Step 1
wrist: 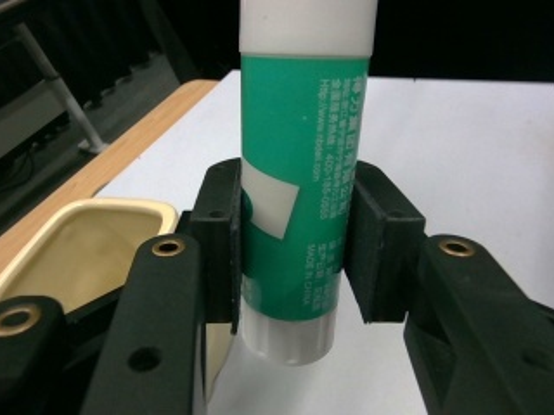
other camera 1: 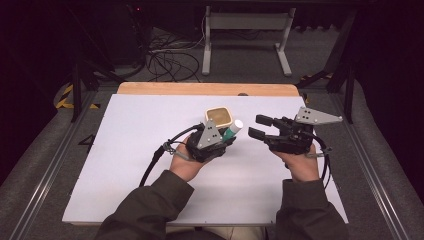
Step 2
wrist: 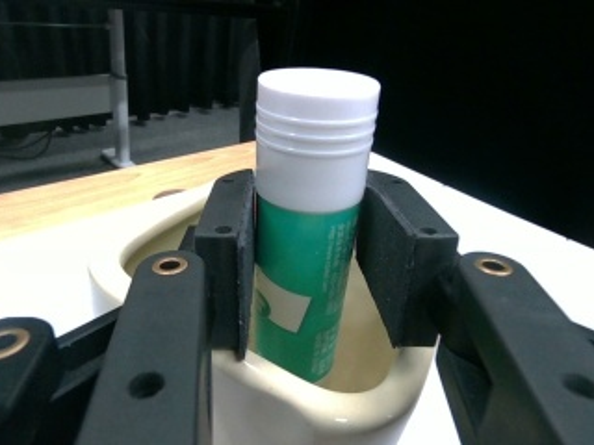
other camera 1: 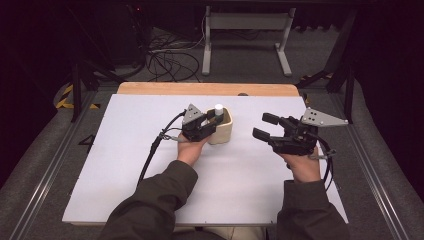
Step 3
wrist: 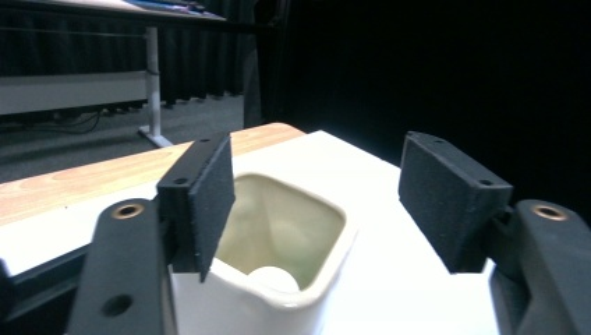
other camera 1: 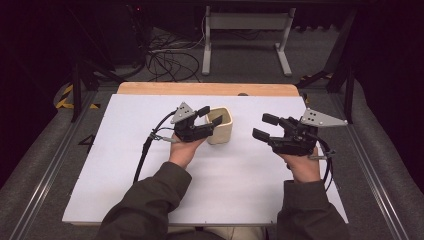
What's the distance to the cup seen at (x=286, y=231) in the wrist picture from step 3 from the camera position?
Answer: 8 inches
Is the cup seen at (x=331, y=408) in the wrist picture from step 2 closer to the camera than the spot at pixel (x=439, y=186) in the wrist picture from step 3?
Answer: yep
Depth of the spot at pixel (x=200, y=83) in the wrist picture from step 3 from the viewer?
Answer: 94 inches
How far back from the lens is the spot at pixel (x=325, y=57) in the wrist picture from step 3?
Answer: 49 inches
